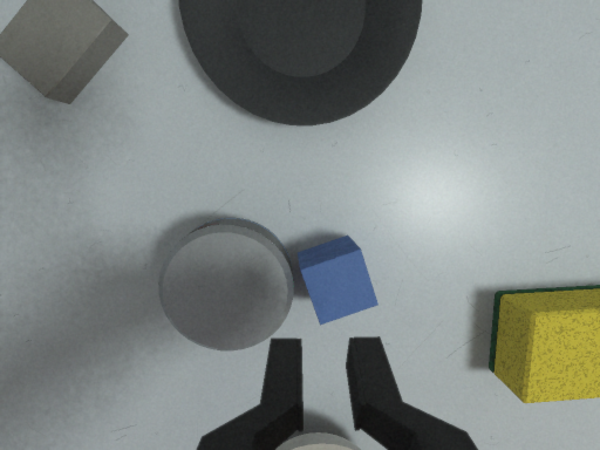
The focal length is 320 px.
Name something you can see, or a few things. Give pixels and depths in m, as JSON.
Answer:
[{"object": "plate", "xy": [301, 53], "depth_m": 0.203}, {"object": "block", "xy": [60, 45], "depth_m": 0.178}, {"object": "can", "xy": [227, 285], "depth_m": 0.197}, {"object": "sponge", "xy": [547, 342], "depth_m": 0.212}, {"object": "cube", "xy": [336, 279], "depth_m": 0.196}]

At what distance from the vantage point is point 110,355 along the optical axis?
239 mm

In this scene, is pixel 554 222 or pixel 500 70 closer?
pixel 500 70

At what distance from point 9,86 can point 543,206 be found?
373mm

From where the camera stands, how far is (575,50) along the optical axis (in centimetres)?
21.6

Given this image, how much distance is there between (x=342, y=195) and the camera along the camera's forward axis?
226 millimetres

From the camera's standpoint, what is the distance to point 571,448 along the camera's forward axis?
0.28 m

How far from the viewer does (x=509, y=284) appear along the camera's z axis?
0.807 ft

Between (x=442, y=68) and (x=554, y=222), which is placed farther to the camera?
(x=554, y=222)

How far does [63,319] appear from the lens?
231 millimetres

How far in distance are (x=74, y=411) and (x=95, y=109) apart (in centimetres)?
22.7

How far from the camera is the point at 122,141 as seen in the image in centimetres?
21.1

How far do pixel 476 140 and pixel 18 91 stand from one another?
305 millimetres

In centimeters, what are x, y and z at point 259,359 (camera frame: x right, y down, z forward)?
(-3.1, 10.4, 24.6)

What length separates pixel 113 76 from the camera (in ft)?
0.67

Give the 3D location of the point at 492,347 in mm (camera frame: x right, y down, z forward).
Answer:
(153, 97, 251)

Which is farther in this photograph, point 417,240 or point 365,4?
point 417,240

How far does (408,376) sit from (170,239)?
0.702ft
